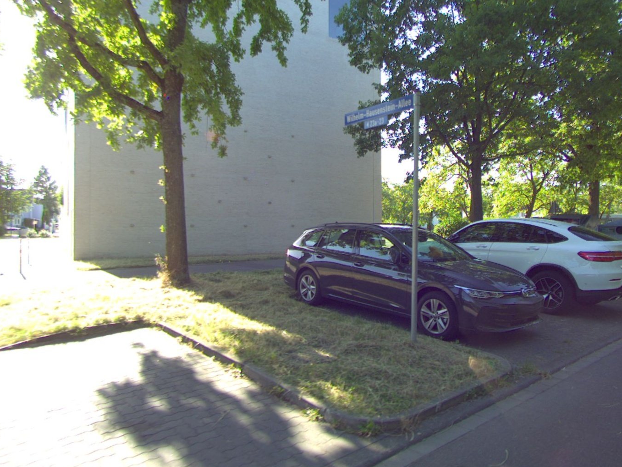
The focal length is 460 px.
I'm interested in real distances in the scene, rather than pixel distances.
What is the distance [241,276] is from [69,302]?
3.61 m

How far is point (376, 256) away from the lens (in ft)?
22.8

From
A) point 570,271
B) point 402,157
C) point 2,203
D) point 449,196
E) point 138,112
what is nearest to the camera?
point 570,271

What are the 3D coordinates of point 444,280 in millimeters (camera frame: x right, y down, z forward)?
(1755, 594, 6012)

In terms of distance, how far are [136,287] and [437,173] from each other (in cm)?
2322

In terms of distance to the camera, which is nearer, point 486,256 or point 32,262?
point 486,256

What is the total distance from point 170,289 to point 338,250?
127 inches

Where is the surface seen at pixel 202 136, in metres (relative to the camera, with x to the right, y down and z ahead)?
(-5.08, -4.35, 21.17)

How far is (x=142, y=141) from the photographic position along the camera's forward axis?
28.9 feet

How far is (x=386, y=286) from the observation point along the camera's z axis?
6707mm

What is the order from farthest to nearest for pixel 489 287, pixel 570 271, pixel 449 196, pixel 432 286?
pixel 449 196
pixel 570 271
pixel 432 286
pixel 489 287

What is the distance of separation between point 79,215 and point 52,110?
7.64 meters

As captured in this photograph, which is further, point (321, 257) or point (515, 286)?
point (321, 257)

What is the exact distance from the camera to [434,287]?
6513 mm

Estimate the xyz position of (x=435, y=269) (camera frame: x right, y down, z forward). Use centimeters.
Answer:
(167, 47, 615)

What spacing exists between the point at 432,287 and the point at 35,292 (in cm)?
721

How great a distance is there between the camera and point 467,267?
19.8 feet

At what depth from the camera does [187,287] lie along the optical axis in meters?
8.45

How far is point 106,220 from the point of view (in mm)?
19221

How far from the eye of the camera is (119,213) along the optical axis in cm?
1946

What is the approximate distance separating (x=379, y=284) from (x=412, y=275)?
650 millimetres

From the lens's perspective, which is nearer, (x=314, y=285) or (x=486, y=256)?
(x=486, y=256)

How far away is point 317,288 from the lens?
26.2 ft
